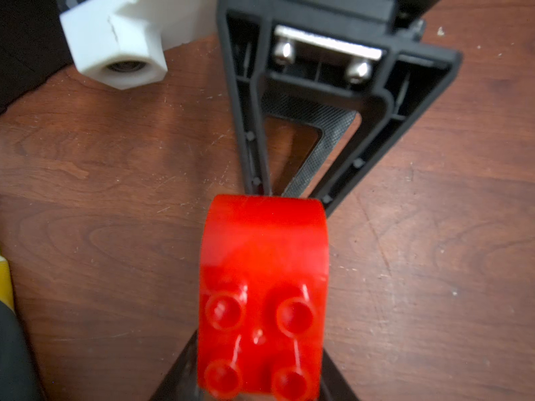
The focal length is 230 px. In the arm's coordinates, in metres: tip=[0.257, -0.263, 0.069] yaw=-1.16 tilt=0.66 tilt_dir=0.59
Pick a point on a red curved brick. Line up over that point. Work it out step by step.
Red curved brick: at (261, 278)
Where the gripper would land: (254, 333)
Offset right in the image ≈ 0.008 m
Offset up in the image ≈ 0.025 m
Image right, in the arm's axes = (cos(yaw), sin(yaw)) = (cos(-1.16), sin(-1.16)) = (0.399, -0.917)
Image up, in the arm's axes = (-sin(yaw), cos(yaw)) = (0.917, 0.399)
Move = offset right * image right + offset up * image up = 0.008 * (0.399, -0.917) + 0.025 * (0.917, 0.399) = (0.026, 0.003) m
Goal = tip + move = (0.257, -0.263) + (0.026, 0.003) = (0.283, -0.260) m
Length of the move = sqrt(0.026^2 + 0.003^2) = 0.026 m
Lined up already (within 0.02 m)? 0.026 >= 0.02, so no
